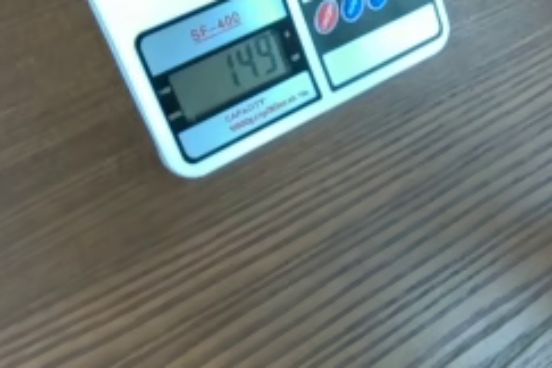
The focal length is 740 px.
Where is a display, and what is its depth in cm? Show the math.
Location: (246, 67)
Endpoints: (179, 99), (281, 50)
Apparent size = √((281 − 179)² + (99 − 50)²) = 113 px
True size ≈ 4.8 cm
Depth = focal length × true size / apparent size = 740 × 4.8 / 113 = 31.4 cm
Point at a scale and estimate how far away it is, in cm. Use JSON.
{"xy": [260, 23], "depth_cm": 30.3}
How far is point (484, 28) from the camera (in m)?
0.377
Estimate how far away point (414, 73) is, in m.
0.358
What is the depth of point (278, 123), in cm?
31.1
